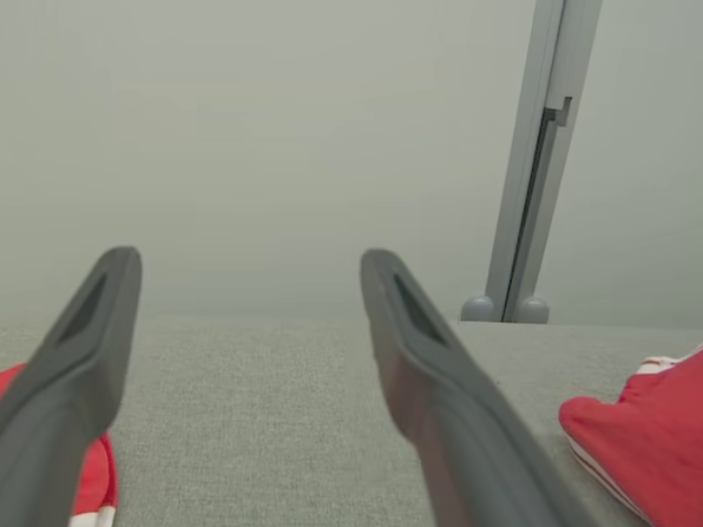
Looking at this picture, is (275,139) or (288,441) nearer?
(288,441)

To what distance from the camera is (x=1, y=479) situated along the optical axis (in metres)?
0.06

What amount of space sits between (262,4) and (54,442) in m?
0.62

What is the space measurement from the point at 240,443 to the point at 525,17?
0.55m

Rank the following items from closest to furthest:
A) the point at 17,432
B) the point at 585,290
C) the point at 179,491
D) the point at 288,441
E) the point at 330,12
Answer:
1. the point at 17,432
2. the point at 179,491
3. the point at 288,441
4. the point at 330,12
5. the point at 585,290

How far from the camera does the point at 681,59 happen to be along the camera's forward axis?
2.224 ft

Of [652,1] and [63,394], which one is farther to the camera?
[652,1]

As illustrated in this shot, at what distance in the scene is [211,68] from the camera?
2.072 ft

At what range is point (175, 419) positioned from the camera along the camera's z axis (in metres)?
0.34

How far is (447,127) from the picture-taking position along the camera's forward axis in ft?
2.26

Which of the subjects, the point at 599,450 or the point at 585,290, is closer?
the point at 599,450

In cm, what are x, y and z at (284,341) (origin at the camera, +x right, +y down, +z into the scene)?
(-5.0, 5.9, 43.6)

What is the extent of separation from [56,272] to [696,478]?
0.70 meters

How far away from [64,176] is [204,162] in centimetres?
17.7

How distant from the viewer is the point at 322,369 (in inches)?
15.72

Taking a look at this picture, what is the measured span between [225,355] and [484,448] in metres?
0.36

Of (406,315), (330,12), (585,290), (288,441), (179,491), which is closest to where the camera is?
(406,315)

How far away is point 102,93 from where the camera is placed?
2.066ft

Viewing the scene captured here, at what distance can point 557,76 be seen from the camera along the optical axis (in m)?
0.68

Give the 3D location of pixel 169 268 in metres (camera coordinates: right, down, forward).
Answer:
(-0.237, 0.008, 0.734)

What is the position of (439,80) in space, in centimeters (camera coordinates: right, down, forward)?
(10.0, -20.7, 66.4)

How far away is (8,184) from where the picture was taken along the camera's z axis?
0.66m

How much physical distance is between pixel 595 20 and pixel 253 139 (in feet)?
1.31
